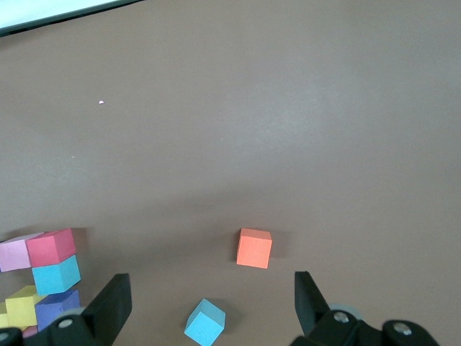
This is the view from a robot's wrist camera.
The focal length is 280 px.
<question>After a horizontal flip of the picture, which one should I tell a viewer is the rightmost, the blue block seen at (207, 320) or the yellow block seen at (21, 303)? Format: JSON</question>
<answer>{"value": "the yellow block"}</answer>
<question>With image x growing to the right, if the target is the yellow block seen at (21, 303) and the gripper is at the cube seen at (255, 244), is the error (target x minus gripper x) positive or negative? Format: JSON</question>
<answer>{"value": "negative"}</answer>
